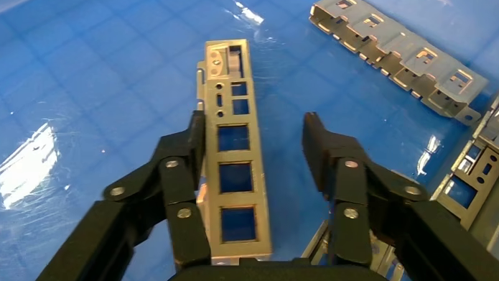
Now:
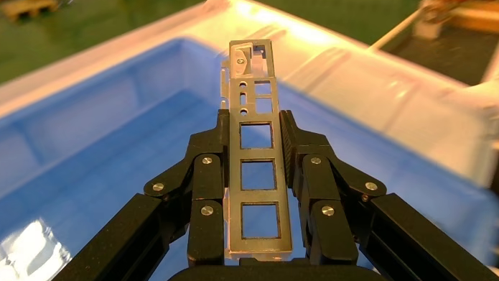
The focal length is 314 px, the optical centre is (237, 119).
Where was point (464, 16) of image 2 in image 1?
out of view
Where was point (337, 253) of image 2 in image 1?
on the gripper
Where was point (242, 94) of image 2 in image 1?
moved
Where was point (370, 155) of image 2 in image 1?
out of view
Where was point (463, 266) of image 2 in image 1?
on the gripper
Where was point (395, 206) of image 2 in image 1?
on the gripper
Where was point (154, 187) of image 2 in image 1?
on the gripper
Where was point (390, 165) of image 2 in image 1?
out of view
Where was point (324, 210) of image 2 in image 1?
on the gripper
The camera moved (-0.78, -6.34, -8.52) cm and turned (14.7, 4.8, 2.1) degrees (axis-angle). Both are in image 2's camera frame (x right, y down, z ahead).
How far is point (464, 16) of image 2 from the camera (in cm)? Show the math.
Same point in image 1: out of view, so can't triangulate
Depth by eye ≈ 136.8 cm
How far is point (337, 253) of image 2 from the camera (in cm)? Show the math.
Same point in image 1: it moves with the camera, so can't triangulate
Depth by eye ≈ 8.2 cm
